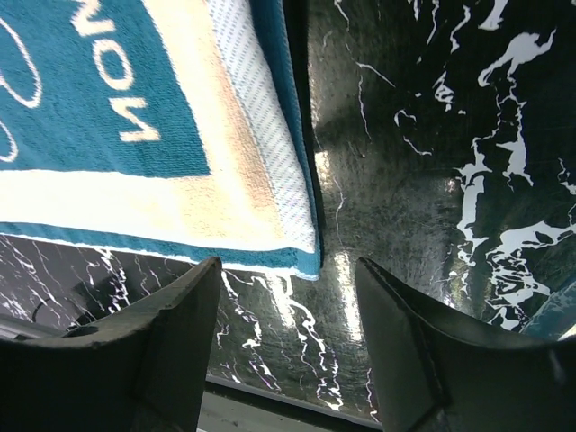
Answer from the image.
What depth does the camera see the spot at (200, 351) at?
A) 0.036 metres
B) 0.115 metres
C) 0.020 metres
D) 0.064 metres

B) 0.115 metres

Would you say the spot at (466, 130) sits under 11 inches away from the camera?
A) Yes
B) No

A) Yes

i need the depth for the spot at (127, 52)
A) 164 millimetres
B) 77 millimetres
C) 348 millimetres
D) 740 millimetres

A) 164 millimetres

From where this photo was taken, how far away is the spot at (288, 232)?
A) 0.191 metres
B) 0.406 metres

A) 0.191 metres

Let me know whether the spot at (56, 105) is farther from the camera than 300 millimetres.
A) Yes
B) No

B) No

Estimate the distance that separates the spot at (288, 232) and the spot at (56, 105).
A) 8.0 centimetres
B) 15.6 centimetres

B) 15.6 centimetres

